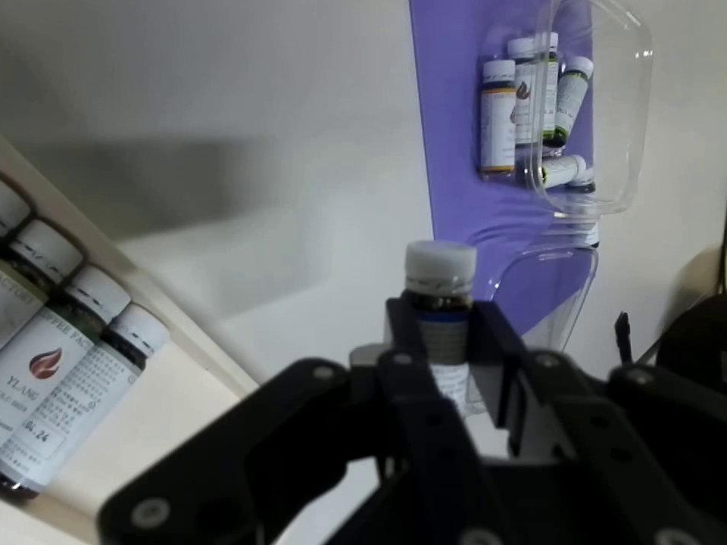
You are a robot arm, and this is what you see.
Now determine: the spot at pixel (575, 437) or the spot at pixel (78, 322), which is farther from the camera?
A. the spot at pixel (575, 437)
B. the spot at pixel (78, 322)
B
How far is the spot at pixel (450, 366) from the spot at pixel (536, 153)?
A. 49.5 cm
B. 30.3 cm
B
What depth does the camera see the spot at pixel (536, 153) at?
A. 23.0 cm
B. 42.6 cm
B
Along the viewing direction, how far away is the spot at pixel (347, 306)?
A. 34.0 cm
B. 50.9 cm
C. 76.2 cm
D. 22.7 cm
A
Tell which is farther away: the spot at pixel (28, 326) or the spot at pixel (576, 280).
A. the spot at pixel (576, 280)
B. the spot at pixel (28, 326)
A
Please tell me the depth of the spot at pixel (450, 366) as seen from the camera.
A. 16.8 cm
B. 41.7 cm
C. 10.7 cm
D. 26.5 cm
A
